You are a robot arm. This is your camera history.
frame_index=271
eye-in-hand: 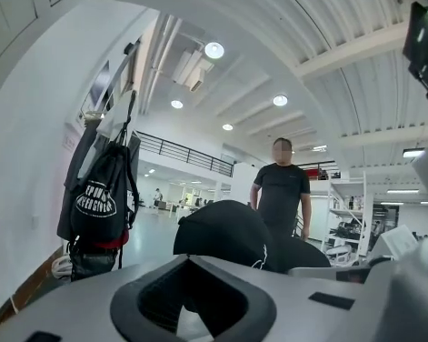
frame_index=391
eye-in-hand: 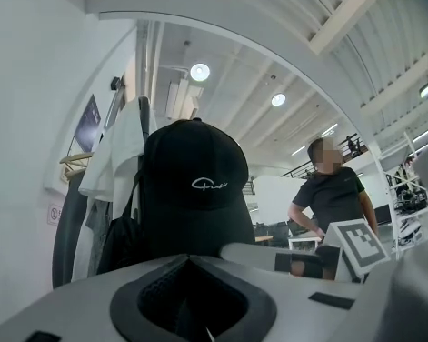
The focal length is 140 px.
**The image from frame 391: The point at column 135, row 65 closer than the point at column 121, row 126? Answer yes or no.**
no

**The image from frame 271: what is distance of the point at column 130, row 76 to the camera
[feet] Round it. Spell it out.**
twelve feet

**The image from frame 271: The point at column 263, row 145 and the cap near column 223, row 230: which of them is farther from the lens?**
the point at column 263, row 145

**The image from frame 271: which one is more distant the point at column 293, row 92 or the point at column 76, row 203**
the point at column 293, row 92

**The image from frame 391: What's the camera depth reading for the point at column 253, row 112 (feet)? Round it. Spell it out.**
twenty-one feet

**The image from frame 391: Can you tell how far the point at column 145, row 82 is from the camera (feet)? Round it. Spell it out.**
ten feet

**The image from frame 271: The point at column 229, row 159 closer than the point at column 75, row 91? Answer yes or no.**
no

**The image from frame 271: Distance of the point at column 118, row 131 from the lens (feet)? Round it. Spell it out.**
two feet

